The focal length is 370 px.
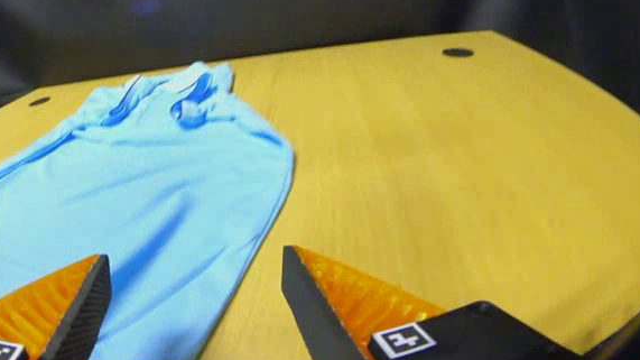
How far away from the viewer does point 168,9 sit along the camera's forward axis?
616 mm

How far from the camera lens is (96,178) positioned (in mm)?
306

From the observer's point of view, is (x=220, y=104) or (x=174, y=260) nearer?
(x=174, y=260)

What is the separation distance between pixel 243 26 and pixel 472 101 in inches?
19.77

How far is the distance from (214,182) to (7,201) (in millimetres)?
222

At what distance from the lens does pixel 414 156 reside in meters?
0.310

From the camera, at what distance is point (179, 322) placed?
174 millimetres

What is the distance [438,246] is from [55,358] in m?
0.203

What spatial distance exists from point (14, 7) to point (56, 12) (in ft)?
0.451

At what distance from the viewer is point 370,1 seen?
0.652 metres

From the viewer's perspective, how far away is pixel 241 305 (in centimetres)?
18.9

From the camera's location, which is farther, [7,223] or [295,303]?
[7,223]

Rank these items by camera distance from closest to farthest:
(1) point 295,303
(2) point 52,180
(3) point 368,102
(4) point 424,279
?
1. (1) point 295,303
2. (4) point 424,279
3. (2) point 52,180
4. (3) point 368,102

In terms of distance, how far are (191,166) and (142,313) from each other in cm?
18.4

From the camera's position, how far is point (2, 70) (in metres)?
0.626

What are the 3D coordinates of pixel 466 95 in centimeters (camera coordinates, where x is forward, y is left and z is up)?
(40.9, -18.8, 10.0)

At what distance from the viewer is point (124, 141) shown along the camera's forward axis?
372mm

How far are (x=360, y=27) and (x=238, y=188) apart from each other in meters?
0.556

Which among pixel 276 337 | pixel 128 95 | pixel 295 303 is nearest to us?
pixel 295 303

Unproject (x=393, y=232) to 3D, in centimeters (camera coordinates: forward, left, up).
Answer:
(23.3, -5.0, -4.0)

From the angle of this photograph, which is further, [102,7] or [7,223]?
[102,7]

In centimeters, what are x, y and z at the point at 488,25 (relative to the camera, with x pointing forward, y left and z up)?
(70.1, -42.5, 35.2)

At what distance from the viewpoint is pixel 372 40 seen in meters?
0.708
